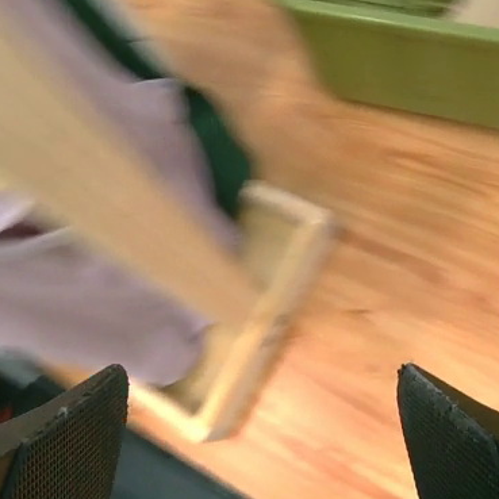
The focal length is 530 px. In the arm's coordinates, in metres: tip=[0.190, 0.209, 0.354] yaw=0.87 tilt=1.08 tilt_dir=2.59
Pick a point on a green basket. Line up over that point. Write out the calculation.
Green basket: at (383, 49)
Spot straight below the gripper: (367, 401)
Offset right in the picture ≈ 0.032 m
Offset up in the picture ≈ 0.273 m
Picture right, in the arm's axes = (cos(yaw), sin(yaw)) = (cos(0.87), sin(0.87)) = (0.645, 0.764)
Picture up, in the arm's axes = (-sin(yaw), cos(yaw)) = (-0.764, 0.645)
Move = offset right × picture right + offset up × picture up = 0.032 × (0.645, 0.764) + 0.273 × (-0.764, 0.645) = (-0.188, 0.201) m
Goal = tip + move = (0.190, 0.209) + (-0.188, 0.201) = (0.002, 0.410) m
Length of the move = √((-0.188)² + 0.201²) = 0.275 m
Lined up before moving (within 0.02 m)? 0.275 ≥ 0.02, so no
